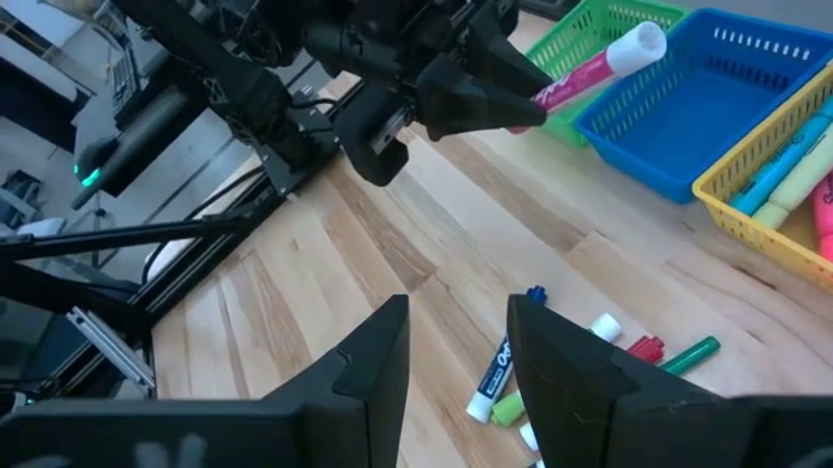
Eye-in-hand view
Question: how far do my fingers have to go to hit the blue bin at (x=674, y=115), each way
A rough figure will do. Answer in a sentence.
Answer: The three-part move needed to put the fingertips on the blue bin at (x=674, y=115) is 0.23 m to the right, 0.02 m up and 0.31 m forward.

Question: Looking down the gripper's axis, how far ahead of the tips is the yellow bin at (x=788, y=245)? A rough figure will do. Answer in a sentence.
Answer: The forward offset of the yellow bin at (x=788, y=245) from the gripper's fingertips along the tool axis is 0.14 m.

Question: How far across, left or right, is the blue dry-erase marker at (x=752, y=195) from the jaws? A rough figure will do. Answer in a sentence.
Answer: The side offset from the fingertips to the blue dry-erase marker at (x=752, y=195) works out to 0.23 m to the right.

